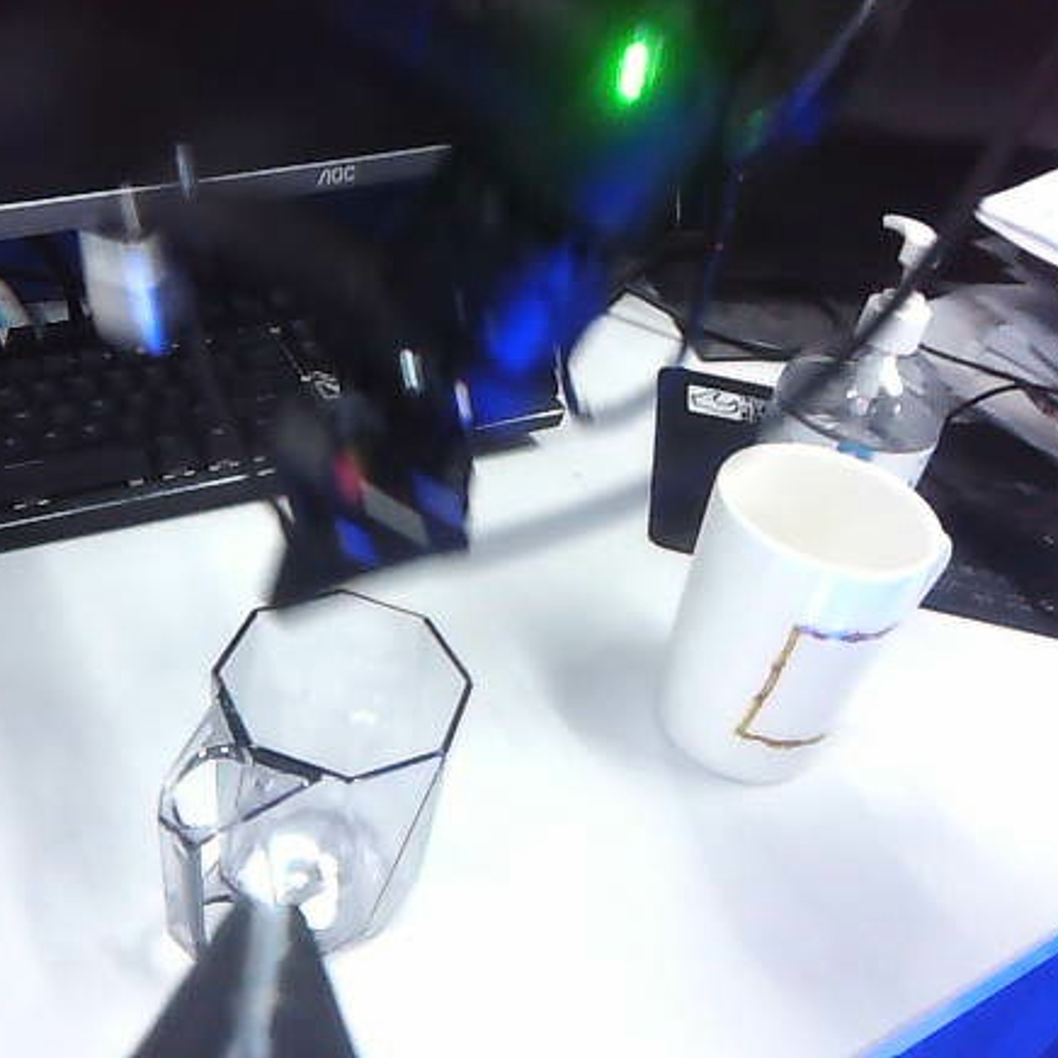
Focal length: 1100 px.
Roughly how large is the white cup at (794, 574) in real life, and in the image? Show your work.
True span ≈ 14.0 cm
Opposite edges: (677, 745), (871, 463)
Apparent span = √((871 - 677)² + (745 - 463)²) = 342 px
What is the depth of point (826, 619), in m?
0.398
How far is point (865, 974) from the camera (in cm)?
39.5
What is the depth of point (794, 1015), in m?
0.379
